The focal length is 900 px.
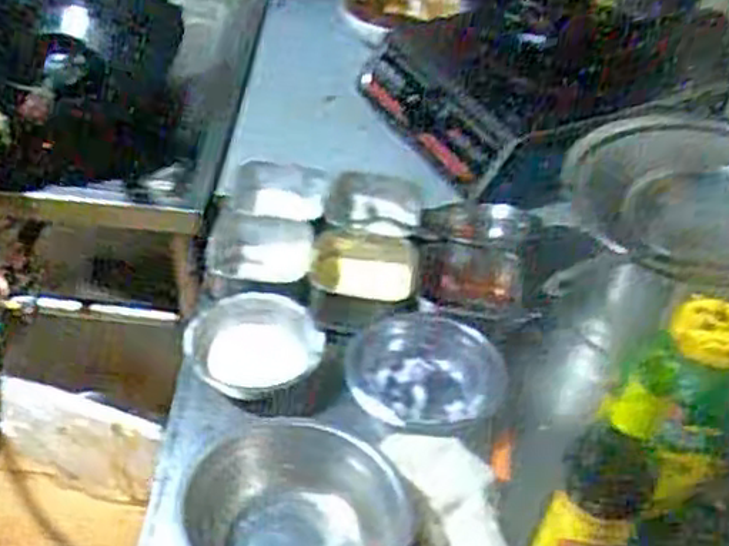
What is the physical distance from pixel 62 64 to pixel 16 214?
37.6 centimetres

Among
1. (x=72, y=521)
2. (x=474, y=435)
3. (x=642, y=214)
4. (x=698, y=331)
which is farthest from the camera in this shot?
(x=72, y=521)

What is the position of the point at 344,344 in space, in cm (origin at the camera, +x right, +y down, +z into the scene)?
(-2.2, 7.4, 91.7)

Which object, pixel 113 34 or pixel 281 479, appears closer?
pixel 281 479

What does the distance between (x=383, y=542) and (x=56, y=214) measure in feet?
2.176

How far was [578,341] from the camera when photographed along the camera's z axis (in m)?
0.965

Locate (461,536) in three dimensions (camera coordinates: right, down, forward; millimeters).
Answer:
(79, 220, 747)

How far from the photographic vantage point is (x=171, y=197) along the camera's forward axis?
1154 millimetres

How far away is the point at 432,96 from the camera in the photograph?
1244mm

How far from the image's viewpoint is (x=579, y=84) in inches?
48.06

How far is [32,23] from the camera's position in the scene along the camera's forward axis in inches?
57.25

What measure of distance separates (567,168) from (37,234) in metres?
0.692

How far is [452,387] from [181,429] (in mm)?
272

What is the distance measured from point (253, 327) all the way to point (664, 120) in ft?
1.604

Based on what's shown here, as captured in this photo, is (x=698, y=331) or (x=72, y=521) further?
(x=72, y=521)

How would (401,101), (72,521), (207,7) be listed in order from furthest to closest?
(72,521) → (207,7) → (401,101)

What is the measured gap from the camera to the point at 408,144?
1.259 metres

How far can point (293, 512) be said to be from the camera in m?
0.775

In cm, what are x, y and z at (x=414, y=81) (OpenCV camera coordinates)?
(6.4, -26.0, 127.5)

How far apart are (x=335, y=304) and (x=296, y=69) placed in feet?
2.115

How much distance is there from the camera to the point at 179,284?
1238 millimetres

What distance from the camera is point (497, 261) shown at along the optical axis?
0.998 m
